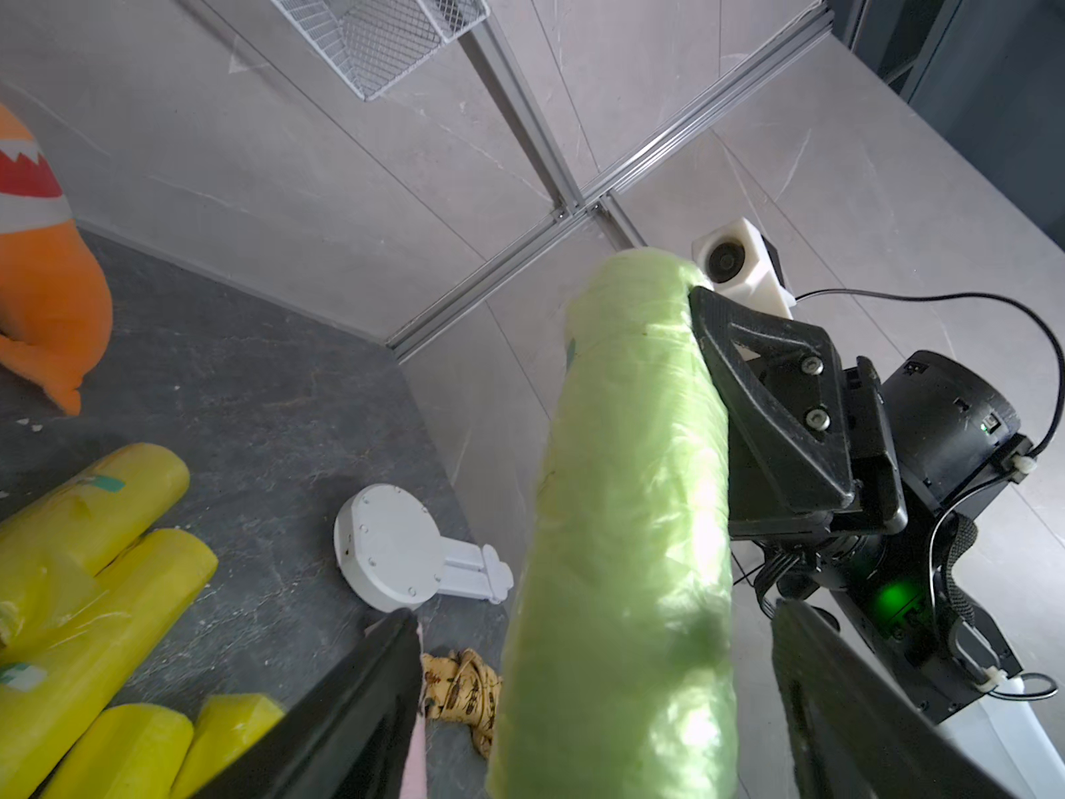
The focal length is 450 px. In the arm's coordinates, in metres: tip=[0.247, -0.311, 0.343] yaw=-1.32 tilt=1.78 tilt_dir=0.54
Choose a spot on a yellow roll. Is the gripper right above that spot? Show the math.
Yellow roll: at (123, 761)
Spot straight below the gripper: (599, 635)
Gap right in the image ≈ -0.028 m
Gap up in the image ≈ 0.113 m (measured in the arm's xy plane; from this camera angle, the point appears below the landing spot)
Image right, in the arm's axes = (cos(yaw), sin(yaw)) = (cos(-1.32), sin(-1.32)) = (0.248, -0.969)
Image up, in the arm's axes = (-sin(yaw), cos(yaw)) = (0.969, 0.248)
Move = gap right × image right + gap up × image up = -0.028 × (0.248, -0.969) + 0.113 × (0.969, 0.248) = (0.103, 0.055) m
Goal = tip + move = (0.247, -0.311) + (0.103, 0.055) = (0.350, -0.256) m
Distance to move = √(0.103² + 0.055²) = 0.117 m
Lined up (within 0.02 m)? 0.117 ≥ 0.02, so no
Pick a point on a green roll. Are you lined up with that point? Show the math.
Green roll: at (616, 711)
Spot straight below the gripper: (599, 635)
Gap right in the image ≈ -0.001 m
Gap up in the image ≈ -0.024 m
Image right, in the arm's axes = (cos(yaw), sin(yaw)) = (cos(-1.32), sin(-1.32)) = (0.248, -0.969)
Image up, in the arm's axes = (-sin(yaw), cos(yaw)) = (0.969, 0.248)
Move = gap right × image right + gap up × image up = -0.001 × (0.248, -0.969) + (-0.024) × (0.969, 0.248) = (-0.024, -0.005) m
Goal = tip + move = (0.247, -0.311) + (-0.024, -0.005) = (0.223, -0.316) m
Distance to move = √((-0.024)² + (-0.005)²) = 0.025 m
Lined up (within 0.02 m)? 0.025 ≥ 0.02, so no
